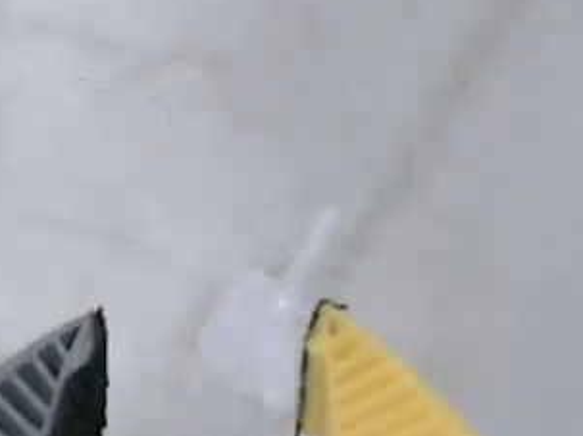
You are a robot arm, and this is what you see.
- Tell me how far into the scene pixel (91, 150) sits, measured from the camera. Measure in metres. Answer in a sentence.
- Along the camera's viewing axis, pixel (91, 150) is 0.168 metres out.
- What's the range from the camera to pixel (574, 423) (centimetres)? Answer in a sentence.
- Pixel (574, 423) appears at a camera distance of 16.7 centimetres.
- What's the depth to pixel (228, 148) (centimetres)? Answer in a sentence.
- The camera is separated from pixel (228, 148) by 16.7 centimetres.
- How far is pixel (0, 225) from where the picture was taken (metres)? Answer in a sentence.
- Pixel (0, 225) has a depth from the camera of 0.171 metres.
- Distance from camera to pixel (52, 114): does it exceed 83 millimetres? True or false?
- True.
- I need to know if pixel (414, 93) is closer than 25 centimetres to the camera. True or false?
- True.
